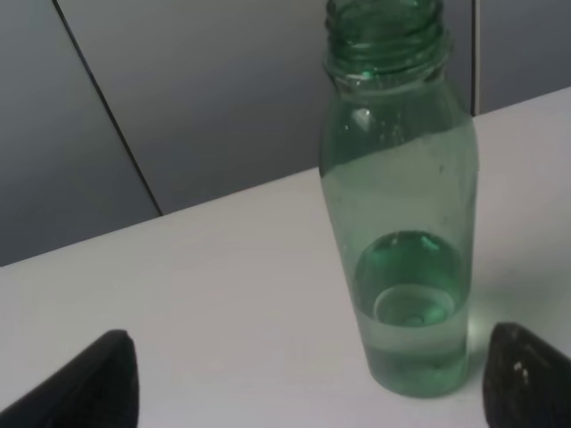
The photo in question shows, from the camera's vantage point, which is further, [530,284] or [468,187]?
[530,284]

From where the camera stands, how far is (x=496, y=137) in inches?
17.92

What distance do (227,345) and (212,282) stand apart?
0.195 feet

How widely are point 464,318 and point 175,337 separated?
190 mm

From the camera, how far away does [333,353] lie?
1.054 feet

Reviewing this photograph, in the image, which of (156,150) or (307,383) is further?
(156,150)

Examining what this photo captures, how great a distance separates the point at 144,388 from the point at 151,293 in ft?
0.26

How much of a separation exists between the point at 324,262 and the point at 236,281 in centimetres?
6.4

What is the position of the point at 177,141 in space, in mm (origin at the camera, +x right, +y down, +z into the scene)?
(-120, -81, 575)

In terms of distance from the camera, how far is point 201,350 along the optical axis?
34.4cm

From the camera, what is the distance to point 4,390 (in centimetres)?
34.9

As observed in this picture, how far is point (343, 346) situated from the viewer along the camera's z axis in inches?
12.75

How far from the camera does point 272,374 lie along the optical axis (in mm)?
319

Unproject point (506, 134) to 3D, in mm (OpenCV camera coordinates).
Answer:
(181, -70, 457)

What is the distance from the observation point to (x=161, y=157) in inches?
22.91

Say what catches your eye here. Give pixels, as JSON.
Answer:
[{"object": "bottle", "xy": [401, 224]}]

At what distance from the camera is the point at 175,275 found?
1.317 ft

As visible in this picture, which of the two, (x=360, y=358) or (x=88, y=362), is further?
(x=360, y=358)
